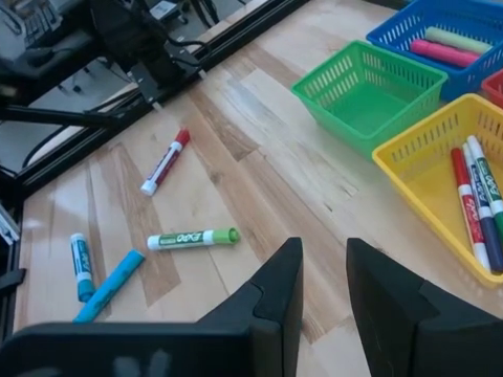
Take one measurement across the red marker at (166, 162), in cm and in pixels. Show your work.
Real span ≈ 12.0 cm
Opposite edges: (145, 193), (188, 131)
Apparent span = √((188 - 145)² + (193 - 131)²) = 75 px
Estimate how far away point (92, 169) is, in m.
0.610
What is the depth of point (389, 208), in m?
0.341
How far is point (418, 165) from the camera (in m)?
0.341
